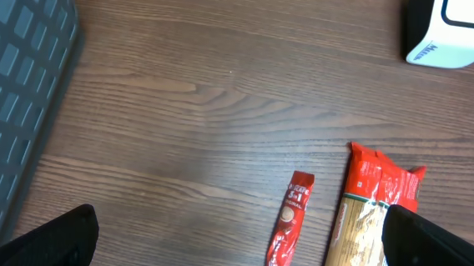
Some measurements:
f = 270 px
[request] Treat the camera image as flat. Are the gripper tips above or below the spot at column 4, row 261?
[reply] above
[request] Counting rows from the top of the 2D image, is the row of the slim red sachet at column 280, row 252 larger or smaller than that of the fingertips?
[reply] larger
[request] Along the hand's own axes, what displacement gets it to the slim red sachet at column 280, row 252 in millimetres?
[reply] right 51, down 192 and forward 140
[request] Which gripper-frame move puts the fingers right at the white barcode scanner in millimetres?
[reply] right 258, up 58 and forward 276
